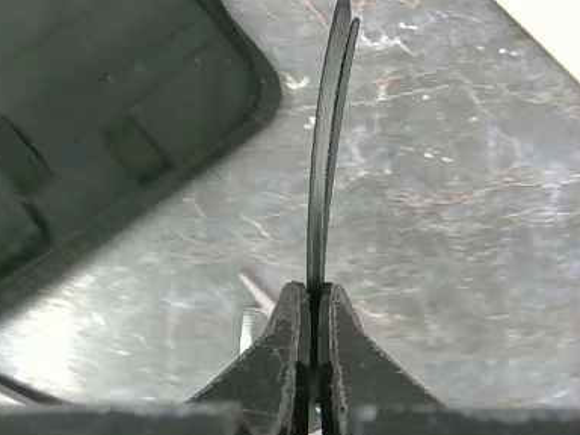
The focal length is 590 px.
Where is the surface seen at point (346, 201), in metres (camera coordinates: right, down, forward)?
(0.031, -0.009, 0.318)

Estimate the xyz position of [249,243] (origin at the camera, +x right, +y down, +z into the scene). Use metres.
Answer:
(-0.020, 0.014, 0.311)

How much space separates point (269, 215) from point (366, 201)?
0.053 m

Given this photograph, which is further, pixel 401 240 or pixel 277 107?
pixel 401 240

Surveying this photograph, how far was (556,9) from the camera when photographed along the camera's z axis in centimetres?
33.6

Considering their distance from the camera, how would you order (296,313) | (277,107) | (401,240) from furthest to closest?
1. (401,240)
2. (277,107)
3. (296,313)

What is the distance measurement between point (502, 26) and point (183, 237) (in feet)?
0.713

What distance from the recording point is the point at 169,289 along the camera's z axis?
0.305m

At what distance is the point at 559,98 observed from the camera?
33.6 centimetres

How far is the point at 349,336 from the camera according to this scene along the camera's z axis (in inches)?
4.20

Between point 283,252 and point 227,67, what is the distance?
99 millimetres

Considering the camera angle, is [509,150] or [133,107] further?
[509,150]

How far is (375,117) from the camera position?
32.3 cm

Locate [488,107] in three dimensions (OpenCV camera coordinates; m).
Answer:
(0.114, -0.063, 0.331)

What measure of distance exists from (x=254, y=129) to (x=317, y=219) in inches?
6.24

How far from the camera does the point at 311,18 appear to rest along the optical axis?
1.062 feet

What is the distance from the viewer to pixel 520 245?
0.326m

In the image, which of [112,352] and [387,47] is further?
[387,47]

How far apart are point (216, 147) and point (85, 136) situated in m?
0.066

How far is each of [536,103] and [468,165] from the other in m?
0.057

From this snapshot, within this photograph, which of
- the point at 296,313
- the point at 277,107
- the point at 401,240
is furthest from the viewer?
the point at 401,240

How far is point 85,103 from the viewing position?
0.300m

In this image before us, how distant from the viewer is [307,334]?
0.109 meters
